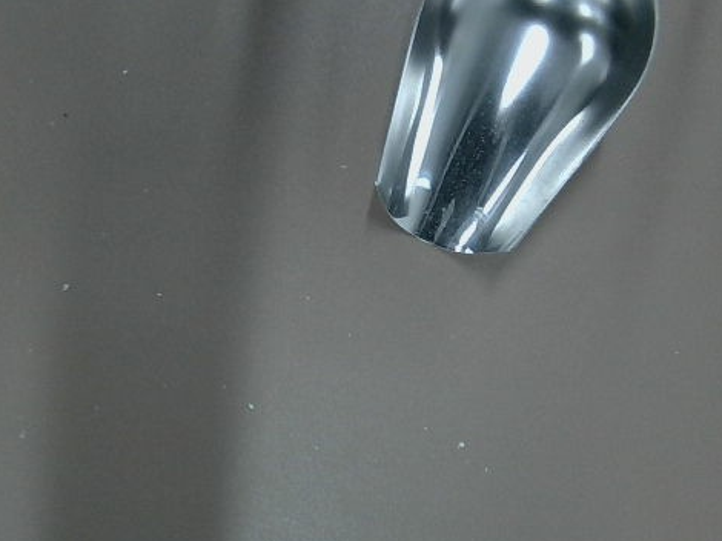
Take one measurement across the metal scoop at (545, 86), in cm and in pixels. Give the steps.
Actual size ≈ 9.4 cm
Edges: (412, 42), (620, 111)
Size in the image = sqrt((620 - 412)^2 + (111 - 42)^2) = 219 px
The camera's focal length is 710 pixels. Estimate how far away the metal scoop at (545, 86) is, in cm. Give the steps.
Depth = focal length * actual size / size in the image = 710 * 9.4 / 219 = 30.5 cm
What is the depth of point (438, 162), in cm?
31.5
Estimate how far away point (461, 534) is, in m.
0.347
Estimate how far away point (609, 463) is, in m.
0.346
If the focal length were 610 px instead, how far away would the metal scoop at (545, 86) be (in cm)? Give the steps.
Depth = focal length * actual size / size in the image = 610 * 9.4 / 219 = 26.2 cm
